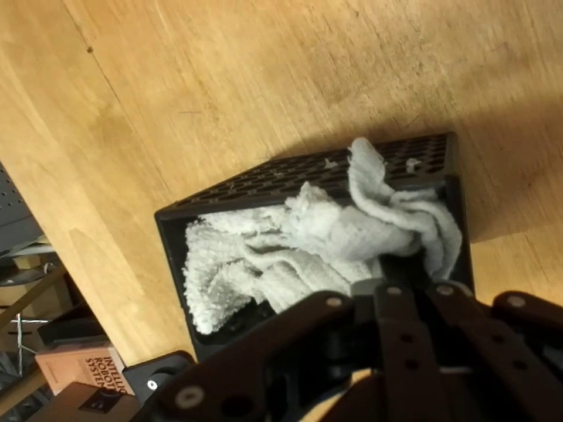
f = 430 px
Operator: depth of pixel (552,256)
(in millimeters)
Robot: About 266 millimeters.
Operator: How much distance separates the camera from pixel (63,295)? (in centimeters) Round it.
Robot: About 165 centimeters.
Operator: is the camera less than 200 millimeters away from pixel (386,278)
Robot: Yes.
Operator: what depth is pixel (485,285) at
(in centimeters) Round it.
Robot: About 29 centimeters.
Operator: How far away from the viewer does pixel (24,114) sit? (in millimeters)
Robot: About 391 millimeters.
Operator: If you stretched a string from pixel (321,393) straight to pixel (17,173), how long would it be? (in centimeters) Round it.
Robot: About 40 centimeters.
